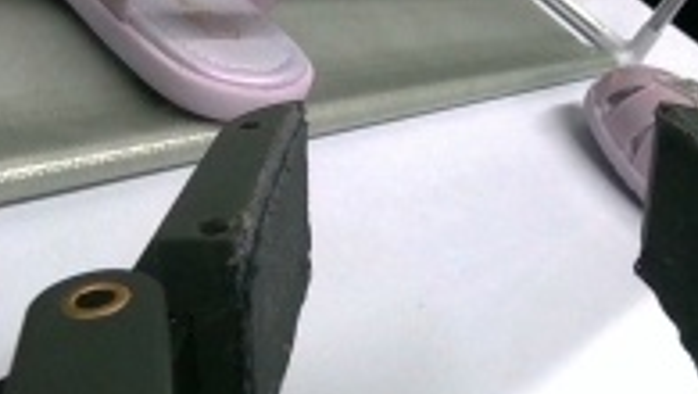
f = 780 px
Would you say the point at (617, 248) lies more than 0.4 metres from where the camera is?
Nope

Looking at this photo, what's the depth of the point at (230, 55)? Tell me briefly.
Around 0.220 metres.

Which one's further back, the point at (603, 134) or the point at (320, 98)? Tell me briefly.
It would be the point at (603, 134).

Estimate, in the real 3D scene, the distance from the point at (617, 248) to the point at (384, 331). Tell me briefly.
0.115 metres

